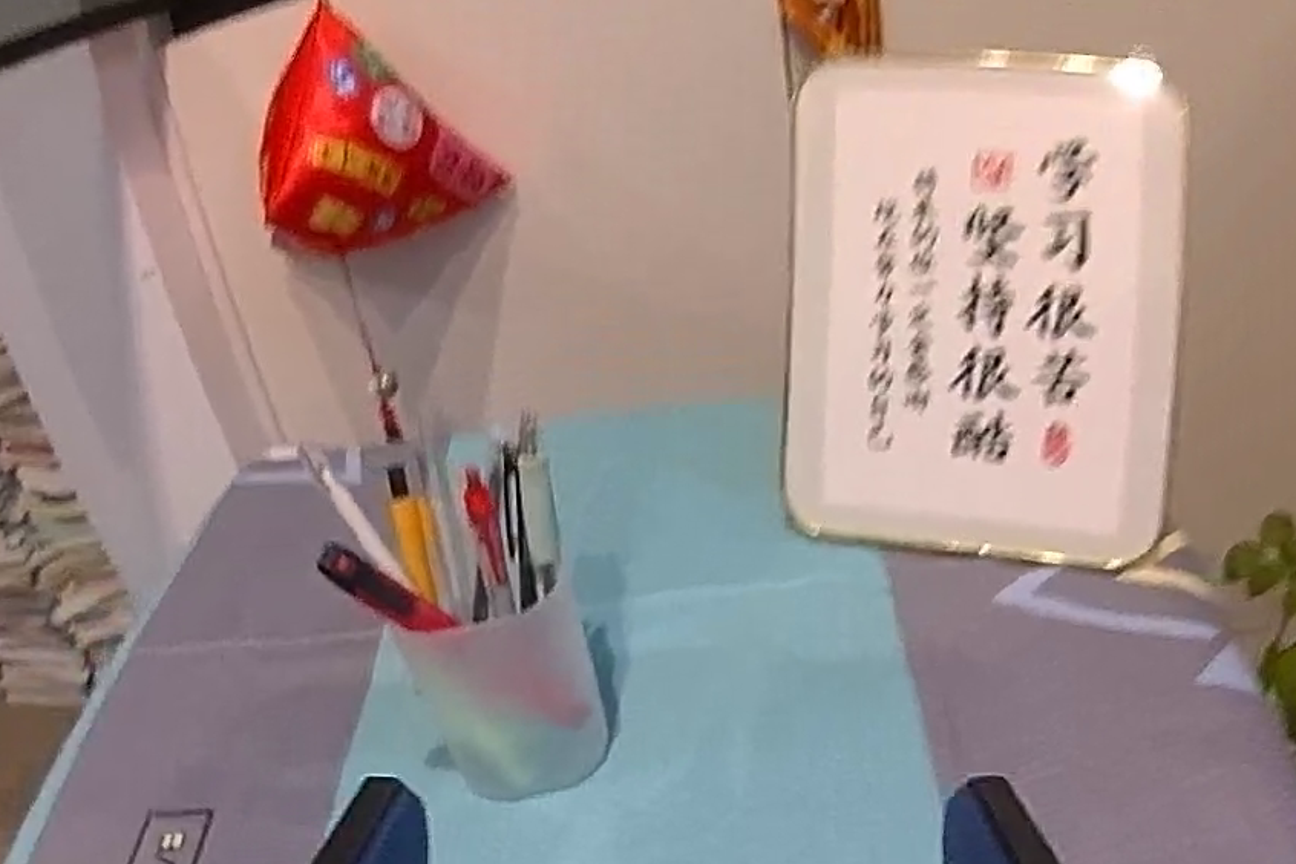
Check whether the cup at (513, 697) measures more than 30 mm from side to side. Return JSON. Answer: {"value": true}
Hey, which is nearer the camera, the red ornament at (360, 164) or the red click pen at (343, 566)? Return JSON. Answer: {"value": "red click pen"}
